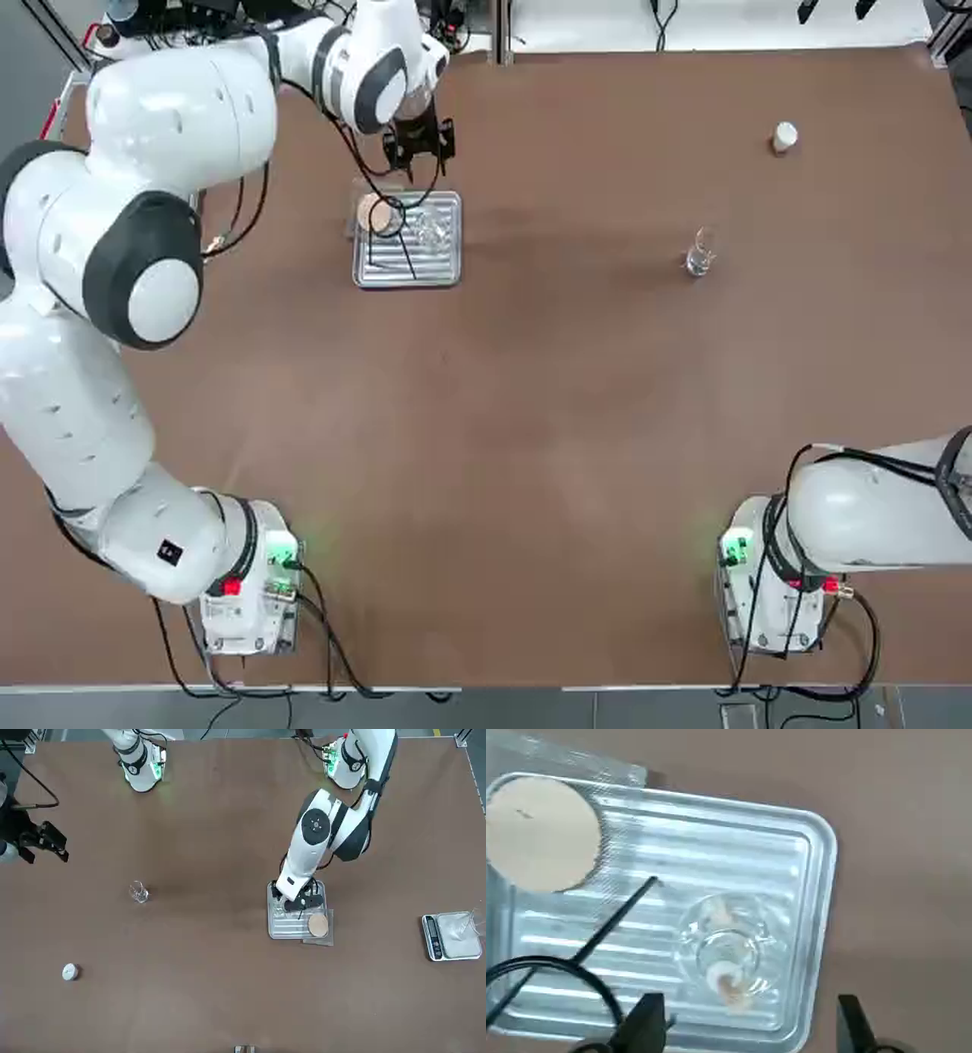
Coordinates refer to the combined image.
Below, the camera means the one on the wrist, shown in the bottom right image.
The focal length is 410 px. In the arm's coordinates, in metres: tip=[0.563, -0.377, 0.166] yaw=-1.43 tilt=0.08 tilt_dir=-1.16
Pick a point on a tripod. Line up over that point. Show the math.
Tripod: at (611, 921)
Spot straight below the gripper: (750, 918)
Error right in the picture ~ -0.107 m
Error up in the picture ~ -0.001 m
Picture right, in the arm's axes = (cos(yaw), sin(yaw)) = (cos(-1.43), sin(-1.43)) = (0.140, -0.990)
Picture up, in the arm's axes = (-sin(yaw), cos(yaw)) = (0.990, 0.140)
Move = error right * picture right + error up * picture up = -0.107 * (0.140, -0.990) + (-0.001) * (0.990, 0.140) = (-0.016, 0.106) m
Goal = tip + move = (0.563, -0.377) + (-0.016, 0.106) = (0.547, -0.271) m
Length of the move = sqrt((-0.016)**2 + 0.106**2) = 0.107 m
Already lined up (within 0.02 m)? 0.107 >= 0.02, so no
